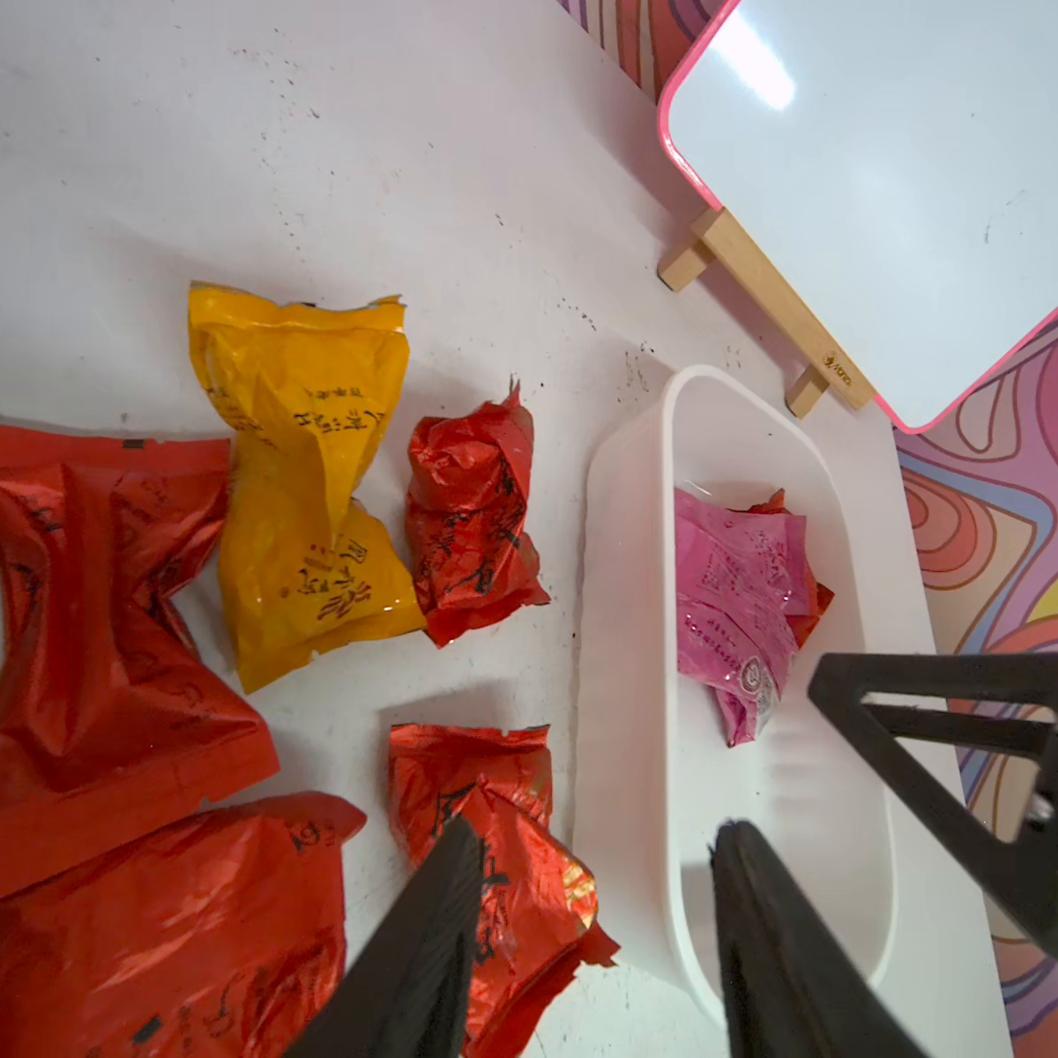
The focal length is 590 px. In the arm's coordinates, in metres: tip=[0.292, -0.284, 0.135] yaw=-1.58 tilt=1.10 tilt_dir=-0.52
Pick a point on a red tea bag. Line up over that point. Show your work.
Red tea bag: pixel (466, 501)
Where the gripper would land: (356, 836)
Gap right in the image ≈ 0.022 m
Gap up in the image ≈ 0.099 m
Image right, in the arm's axes = (cos(yaw), sin(yaw)) = (cos(-1.58), sin(-1.58)) = (-0.009, -1.000)
Image up, in the arm's axes = (-sin(yaw), cos(yaw)) = (1.000, -0.009)
Move = gap right × image right + gap up × image up = 0.022 × (-0.009, -1.000) + 0.099 × (1.000, -0.009) = (0.099, -0.023) m
Target = tip + move = (0.292, -0.284) + (0.099, -0.023) = (0.391, -0.307) m
Length of the move = √(0.099² + (-0.023)²) = 0.102 m
Lined up before moving (within 0.02 m)? 0.102 ≥ 0.02, so no
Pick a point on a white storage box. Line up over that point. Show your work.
White storage box: pixel (660, 777)
Where the gripper would land: (356, 836)
Gap right in the image ≈ 0.089 m
Gap up in the image ≈ 0.015 m
Image right, in the arm's axes = (cos(yaw), sin(yaw)) = (cos(-1.58), sin(-1.58)) = (-0.009, -1.000)
Image up, in the arm's axes = (-sin(yaw), cos(yaw)) = (1.000, -0.009)
Move = gap right × image right + gap up × image up = 0.089 × (-0.009, -1.000) + 0.015 × (1.000, -0.009) = (0.014, -0.089) m
Target = tip + move = (0.292, -0.284) + (0.014, -0.089) = (0.306, -0.373) m
Length of the move = √(0.014² + (-0.089)²) = 0.090 m
Lined up before moving (within 0.02 m)? 0.090 ≥ 0.02, so no
